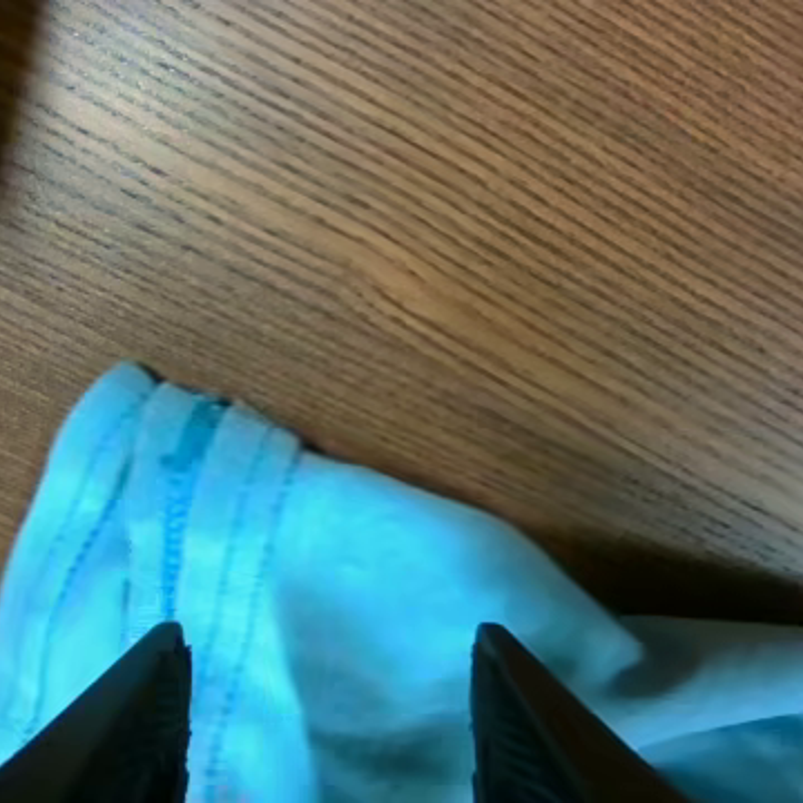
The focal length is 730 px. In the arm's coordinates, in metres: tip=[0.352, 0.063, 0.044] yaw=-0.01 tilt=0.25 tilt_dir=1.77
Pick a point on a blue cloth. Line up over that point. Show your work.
Blue cloth: pixel (326, 572)
Going straight down, the gripper lands at: (344, 523)
Error right in the picture ≈ -0.004 m
Error up in the picture ≈ -0.010 m
Picture right, in the arm's axes = (cos(yaw), sin(yaw)) = (cos(-0.01), sin(-0.01)) = (1.000, -0.010)
Picture up, in the arm's axes = (-sin(yaw), cos(yaw)) = (0.010, 1.000)
Move = error right × picture right + error up × picture up = -0.004 × (1.000, -0.010) + (-0.010) × (0.010, 1.000) = (-0.004, -0.010) m
Goal = tip + move = (0.352, 0.063) + (-0.004, -0.010) = (0.348, 0.053) m
Length of the move = √((-0.004)² + (-0.010)²) = 0.011 m
Already lined up (within 0.02 m)? 0.011 < 0.02, so yes
